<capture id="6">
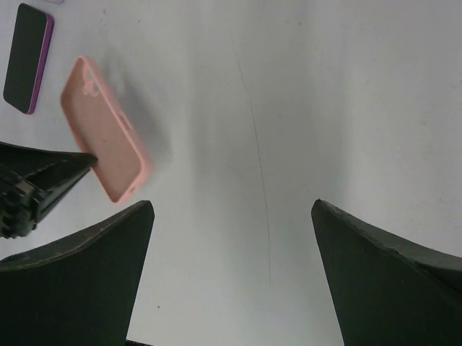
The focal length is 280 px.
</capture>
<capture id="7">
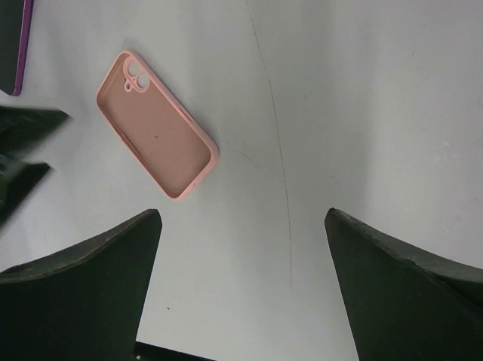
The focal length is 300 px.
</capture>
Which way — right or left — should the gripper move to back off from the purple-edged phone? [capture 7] Right
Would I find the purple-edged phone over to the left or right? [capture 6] Left
